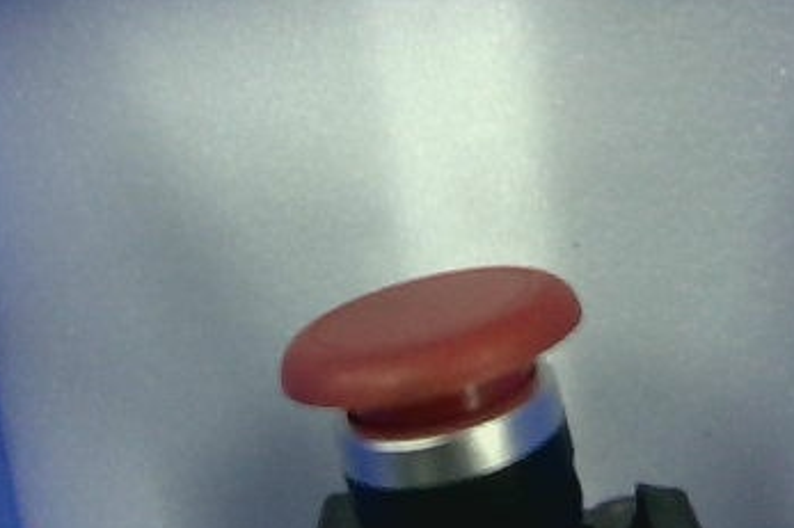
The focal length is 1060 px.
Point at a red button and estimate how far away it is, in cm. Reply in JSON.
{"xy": [431, 355], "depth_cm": 13.3}
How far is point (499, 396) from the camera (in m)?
0.14
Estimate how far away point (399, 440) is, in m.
0.13
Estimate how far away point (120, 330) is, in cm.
17.7
